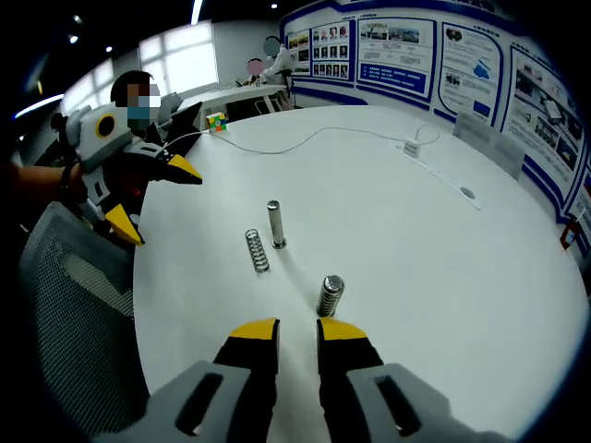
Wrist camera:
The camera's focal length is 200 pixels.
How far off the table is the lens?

About 17.3 cm

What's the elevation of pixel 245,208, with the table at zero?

About 0.0 cm

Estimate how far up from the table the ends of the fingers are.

About 3.9 cm

